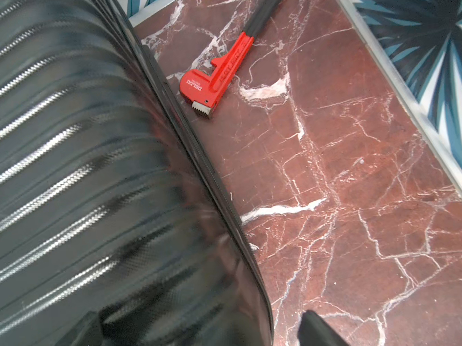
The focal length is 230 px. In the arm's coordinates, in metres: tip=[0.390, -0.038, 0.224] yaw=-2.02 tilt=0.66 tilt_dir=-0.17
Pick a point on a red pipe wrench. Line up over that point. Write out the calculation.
Red pipe wrench: pixel (214, 78)
Spot straight below the gripper: (236, 261)
Gap right in the picture ≈ -0.022 m
Gap up in the picture ≈ 0.224 m
Picture right, in the arm's axes = (cos(yaw), sin(yaw)) = (cos(-2.02), sin(-2.02)) = (-0.434, -0.901)
Picture up, in the arm's axes = (-sin(yaw), cos(yaw)) = (0.901, -0.434)
Move = gap right × picture right + gap up × picture up = -0.022 × (-0.434, -0.901) + 0.224 × (0.901, -0.434) = (0.211, -0.077) m
Target = tip + move = (0.390, -0.038) + (0.211, -0.077) = (0.601, -0.115) m
Length of the move = √(0.211² + (-0.077)²) = 0.225 m
Lined up before the move (within 0.02 m)? 0.225 ≥ 0.02, so no
